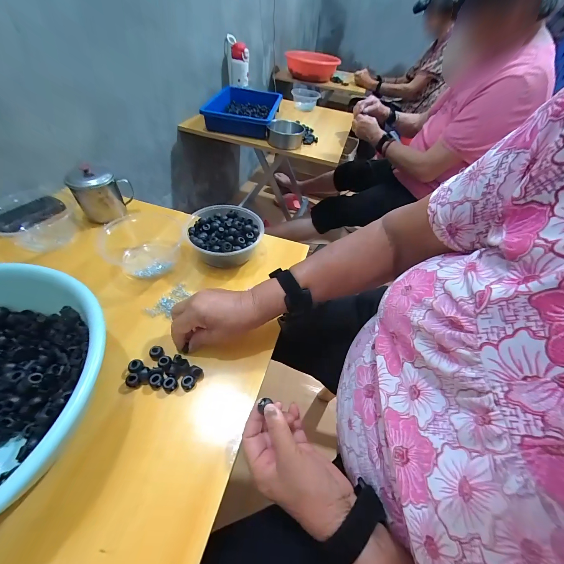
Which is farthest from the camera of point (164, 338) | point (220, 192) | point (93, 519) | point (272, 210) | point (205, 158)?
point (272, 210)

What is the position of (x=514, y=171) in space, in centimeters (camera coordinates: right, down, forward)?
(17.3, -8.2, 19.0)

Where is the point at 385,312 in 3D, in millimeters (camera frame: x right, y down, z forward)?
(104, 31, 255)

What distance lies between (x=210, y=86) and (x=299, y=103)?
1.324 feet

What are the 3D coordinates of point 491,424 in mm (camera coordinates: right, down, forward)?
(130, 88, 158)

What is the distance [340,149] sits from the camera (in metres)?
0.95

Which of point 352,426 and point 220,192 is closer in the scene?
point 352,426

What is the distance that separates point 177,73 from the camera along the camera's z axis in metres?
0.96

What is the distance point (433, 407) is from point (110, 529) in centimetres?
32.4

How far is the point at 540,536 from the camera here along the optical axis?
0.424 feet

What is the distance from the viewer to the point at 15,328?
1.112 ft

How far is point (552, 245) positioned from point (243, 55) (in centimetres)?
125.8

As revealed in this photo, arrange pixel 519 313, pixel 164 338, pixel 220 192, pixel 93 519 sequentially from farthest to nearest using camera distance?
pixel 220 192 → pixel 164 338 → pixel 93 519 → pixel 519 313

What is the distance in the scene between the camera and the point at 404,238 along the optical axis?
29.9 centimetres

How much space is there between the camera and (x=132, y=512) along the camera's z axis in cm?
26.0

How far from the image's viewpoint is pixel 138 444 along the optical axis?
0.973 ft

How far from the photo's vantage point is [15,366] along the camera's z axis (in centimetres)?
31.5

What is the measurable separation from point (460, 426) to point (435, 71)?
2.01 metres

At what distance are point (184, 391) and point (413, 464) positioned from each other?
0.27 meters

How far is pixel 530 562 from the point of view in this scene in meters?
0.13

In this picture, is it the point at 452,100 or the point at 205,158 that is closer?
the point at 452,100

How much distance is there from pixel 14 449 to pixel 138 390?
123mm

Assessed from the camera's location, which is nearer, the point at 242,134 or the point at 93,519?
the point at 93,519
